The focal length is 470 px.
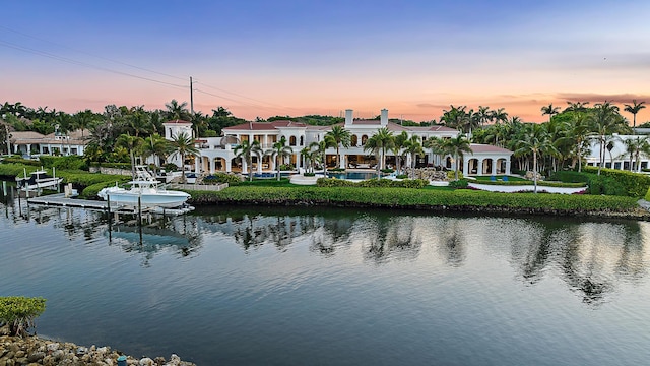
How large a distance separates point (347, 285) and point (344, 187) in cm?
2363

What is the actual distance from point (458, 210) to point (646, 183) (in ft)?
52.9

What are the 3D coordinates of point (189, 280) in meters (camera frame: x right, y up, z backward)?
(-7.09, -5.07, -24.58)

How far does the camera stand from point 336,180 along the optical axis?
4916 centimetres

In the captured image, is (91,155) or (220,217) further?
(91,155)

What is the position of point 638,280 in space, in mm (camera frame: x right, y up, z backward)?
(16462, -5096, -24703)

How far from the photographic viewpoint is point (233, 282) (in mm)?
24266

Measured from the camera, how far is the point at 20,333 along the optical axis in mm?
17828

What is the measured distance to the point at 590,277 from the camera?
25.1 meters

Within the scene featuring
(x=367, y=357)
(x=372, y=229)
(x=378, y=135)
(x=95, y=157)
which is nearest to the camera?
(x=367, y=357)

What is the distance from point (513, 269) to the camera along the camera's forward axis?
2634 cm

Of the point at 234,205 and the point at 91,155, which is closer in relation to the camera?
the point at 234,205

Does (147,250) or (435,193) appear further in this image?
(435,193)

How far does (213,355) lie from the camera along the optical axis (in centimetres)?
1698

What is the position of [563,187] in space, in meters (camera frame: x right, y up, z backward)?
(23.32, -0.45, -46.03)

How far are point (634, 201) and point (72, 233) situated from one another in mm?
45587

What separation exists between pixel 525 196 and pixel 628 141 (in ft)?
72.7

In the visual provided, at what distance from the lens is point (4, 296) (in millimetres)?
22062

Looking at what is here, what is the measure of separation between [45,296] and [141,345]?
776 cm

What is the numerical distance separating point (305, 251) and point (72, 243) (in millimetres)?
15704

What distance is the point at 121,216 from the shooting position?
4088cm

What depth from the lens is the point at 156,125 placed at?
67938 mm

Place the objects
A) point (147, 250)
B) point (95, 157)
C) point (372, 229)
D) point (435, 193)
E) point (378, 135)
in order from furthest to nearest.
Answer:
point (95, 157)
point (378, 135)
point (435, 193)
point (372, 229)
point (147, 250)
